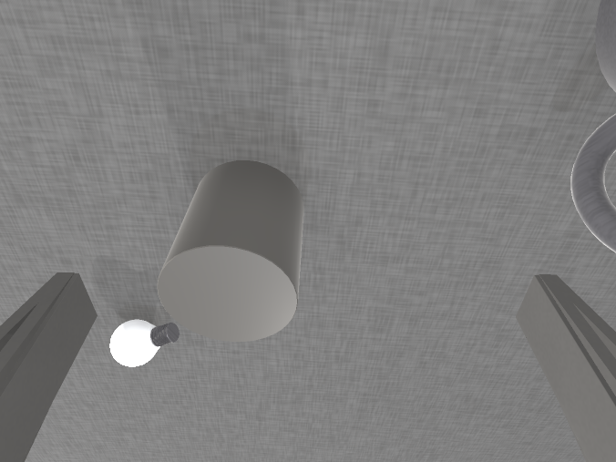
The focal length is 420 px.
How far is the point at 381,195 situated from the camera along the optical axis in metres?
0.200

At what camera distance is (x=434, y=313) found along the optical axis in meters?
0.252

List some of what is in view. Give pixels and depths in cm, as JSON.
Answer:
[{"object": "bulb", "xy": [140, 341], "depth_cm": 24.4}, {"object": "cylinder", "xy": [236, 254], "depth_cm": 14.6}]

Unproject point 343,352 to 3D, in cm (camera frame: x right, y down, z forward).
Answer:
(2.3, 8.0, 27.8)

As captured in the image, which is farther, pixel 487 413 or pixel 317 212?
pixel 487 413

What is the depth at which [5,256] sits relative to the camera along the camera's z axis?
233 mm

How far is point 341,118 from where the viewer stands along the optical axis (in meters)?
0.177

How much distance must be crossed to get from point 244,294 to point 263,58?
0.091 m

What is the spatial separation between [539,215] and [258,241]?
0.141 meters

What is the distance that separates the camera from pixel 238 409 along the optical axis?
0.327m

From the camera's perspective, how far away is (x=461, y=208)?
0.668ft

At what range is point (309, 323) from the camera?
26.0cm

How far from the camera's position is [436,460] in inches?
14.60

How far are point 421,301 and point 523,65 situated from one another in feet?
0.442

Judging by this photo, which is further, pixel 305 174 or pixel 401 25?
pixel 305 174

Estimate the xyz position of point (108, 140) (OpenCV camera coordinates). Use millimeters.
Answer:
(-88, -40, 187)

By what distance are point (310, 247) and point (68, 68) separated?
132 mm
